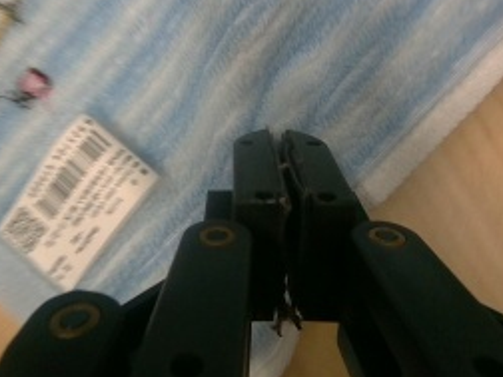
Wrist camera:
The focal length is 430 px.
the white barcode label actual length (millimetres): 37
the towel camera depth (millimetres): 111
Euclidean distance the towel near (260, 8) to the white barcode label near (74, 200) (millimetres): 68
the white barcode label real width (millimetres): 26
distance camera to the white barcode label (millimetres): 108
